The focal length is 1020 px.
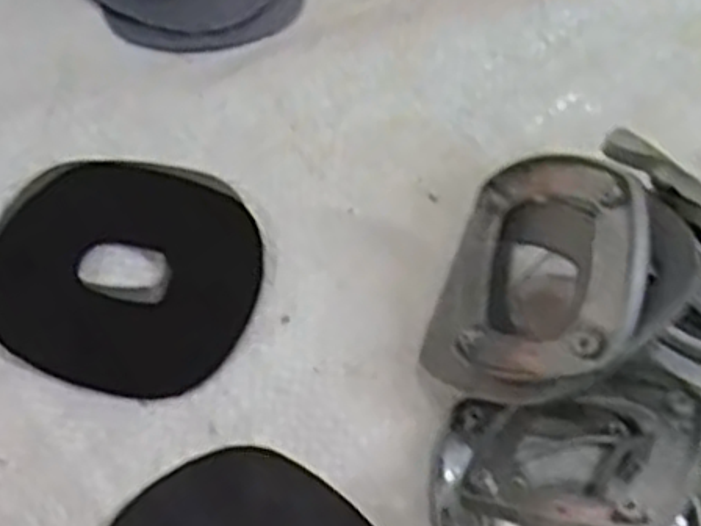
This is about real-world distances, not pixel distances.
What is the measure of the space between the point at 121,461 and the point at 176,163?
105mm

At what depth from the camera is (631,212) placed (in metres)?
0.268

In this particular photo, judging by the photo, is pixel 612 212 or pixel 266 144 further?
pixel 266 144

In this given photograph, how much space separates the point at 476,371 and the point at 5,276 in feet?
0.478

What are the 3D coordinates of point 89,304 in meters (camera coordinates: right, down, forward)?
(-0.080, 0.013, 0.308)

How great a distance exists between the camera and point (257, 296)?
1.033 feet

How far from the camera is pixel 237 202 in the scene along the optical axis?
333 millimetres

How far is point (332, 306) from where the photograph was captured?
1.048ft

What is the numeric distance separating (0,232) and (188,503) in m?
0.109

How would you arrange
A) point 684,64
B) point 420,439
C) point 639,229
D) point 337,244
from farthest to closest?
point 684,64 → point 337,244 → point 420,439 → point 639,229

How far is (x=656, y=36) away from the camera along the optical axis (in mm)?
379

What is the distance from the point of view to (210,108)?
0.351 m

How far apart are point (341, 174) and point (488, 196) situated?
0.063 meters

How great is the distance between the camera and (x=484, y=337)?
29.0 centimetres

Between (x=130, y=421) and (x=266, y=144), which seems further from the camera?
(x=266, y=144)

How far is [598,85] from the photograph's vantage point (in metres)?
0.369

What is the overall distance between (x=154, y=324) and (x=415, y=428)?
0.276ft

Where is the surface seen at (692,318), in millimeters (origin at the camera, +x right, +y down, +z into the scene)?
(92, 15, 280)

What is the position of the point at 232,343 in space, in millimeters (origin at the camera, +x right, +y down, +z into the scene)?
(-36, 24, 307)

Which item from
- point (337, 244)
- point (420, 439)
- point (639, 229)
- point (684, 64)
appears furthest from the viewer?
point (684, 64)

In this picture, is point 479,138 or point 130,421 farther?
point 479,138

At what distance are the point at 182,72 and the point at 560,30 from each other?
138mm

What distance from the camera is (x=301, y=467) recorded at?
291 millimetres
